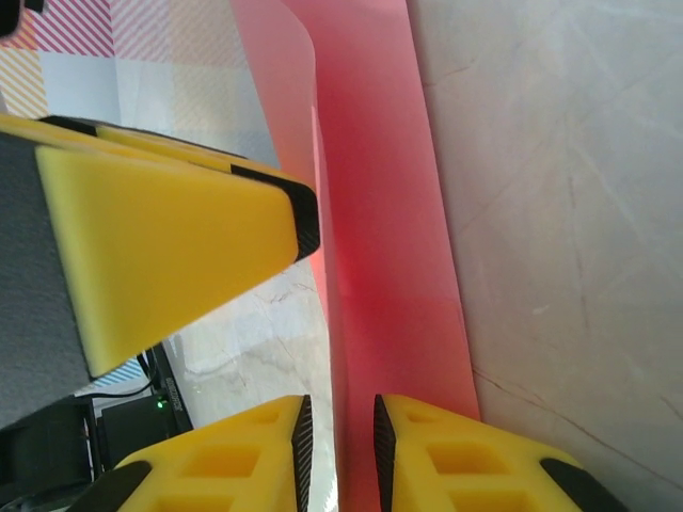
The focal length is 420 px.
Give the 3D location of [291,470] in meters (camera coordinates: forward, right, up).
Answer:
(0.069, -0.007, -0.035)

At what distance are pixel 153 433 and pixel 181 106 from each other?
11.63 inches

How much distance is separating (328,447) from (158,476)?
91mm

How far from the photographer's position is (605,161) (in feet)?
0.185

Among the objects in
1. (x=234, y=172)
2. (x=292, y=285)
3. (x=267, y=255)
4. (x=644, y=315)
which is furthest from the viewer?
(x=292, y=285)

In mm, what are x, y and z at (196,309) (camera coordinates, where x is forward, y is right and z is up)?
(69, -23, -9)

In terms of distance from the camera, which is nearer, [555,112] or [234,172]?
[555,112]

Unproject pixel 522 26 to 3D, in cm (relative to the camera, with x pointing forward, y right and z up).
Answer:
(6.4, 2.8, 3.5)

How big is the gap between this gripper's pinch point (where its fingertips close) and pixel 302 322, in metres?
0.056

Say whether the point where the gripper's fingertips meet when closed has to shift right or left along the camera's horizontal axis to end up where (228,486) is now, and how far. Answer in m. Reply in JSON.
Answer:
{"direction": "left", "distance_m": 0.016}

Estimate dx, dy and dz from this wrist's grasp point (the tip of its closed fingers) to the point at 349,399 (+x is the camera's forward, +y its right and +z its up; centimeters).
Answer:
(1.2, 0.2, 0.0)

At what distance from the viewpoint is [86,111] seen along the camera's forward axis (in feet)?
1.707

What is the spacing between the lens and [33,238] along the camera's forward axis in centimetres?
6.0

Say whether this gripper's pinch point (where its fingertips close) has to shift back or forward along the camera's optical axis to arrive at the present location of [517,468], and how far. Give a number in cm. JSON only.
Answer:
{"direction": "back", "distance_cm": 3.2}

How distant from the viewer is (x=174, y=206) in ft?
0.217

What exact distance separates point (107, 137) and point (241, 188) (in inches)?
2.25

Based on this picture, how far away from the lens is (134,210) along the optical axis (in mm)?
63

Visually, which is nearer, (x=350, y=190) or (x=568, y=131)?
(x=568, y=131)

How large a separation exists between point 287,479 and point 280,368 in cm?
10.6

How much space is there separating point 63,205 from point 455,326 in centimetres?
7.0

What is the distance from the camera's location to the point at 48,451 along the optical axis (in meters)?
0.333

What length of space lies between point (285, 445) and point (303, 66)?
94 mm

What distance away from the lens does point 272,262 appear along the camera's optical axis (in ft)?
0.250

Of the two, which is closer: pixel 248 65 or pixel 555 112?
pixel 555 112

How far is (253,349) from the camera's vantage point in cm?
19.5

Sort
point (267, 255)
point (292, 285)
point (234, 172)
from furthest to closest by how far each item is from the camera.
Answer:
1. point (292, 285)
2. point (234, 172)
3. point (267, 255)

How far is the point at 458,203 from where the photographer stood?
0.079m
